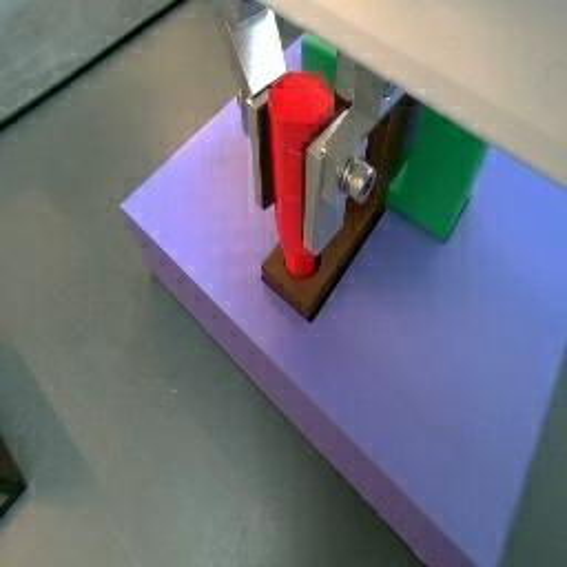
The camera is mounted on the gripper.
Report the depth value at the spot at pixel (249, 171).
About 21.8 centimetres.
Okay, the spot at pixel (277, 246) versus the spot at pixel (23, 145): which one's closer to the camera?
Going with the spot at pixel (277, 246).
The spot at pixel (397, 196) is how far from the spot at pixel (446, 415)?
Close to 9.0 centimetres.
